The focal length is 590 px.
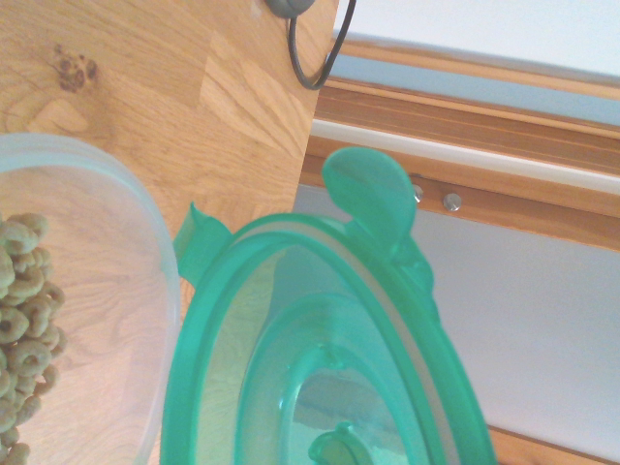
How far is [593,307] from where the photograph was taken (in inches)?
80.68

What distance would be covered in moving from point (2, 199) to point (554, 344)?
2.125 metres

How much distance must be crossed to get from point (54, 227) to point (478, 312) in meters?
2.017

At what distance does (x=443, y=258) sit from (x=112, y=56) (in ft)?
6.446

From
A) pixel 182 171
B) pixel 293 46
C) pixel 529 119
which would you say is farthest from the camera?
pixel 529 119

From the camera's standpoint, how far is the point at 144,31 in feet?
0.960

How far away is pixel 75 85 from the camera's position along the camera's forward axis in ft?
0.839

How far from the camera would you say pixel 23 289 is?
20.5 centimetres

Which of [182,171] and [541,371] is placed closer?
[182,171]

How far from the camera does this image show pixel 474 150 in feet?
5.777

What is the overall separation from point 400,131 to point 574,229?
77.4 centimetres

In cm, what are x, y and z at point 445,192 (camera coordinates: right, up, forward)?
(48.1, 12.7, 212.2)

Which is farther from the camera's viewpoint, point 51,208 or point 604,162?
point 604,162

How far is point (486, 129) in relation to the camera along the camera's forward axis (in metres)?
1.739

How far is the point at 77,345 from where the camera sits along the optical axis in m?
0.307

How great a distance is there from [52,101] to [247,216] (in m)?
0.252

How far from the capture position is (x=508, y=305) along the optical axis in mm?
2105

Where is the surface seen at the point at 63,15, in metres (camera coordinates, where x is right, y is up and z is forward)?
(-0.100, 0.085, 0.239)

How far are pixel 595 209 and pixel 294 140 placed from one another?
1.771 m

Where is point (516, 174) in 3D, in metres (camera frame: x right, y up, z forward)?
(0.703, 0.181, 2.028)

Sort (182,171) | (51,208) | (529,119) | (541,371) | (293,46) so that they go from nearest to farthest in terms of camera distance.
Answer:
(51,208)
(182,171)
(293,46)
(529,119)
(541,371)

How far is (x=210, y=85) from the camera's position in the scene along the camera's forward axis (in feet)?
1.216

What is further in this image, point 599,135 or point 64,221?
point 599,135
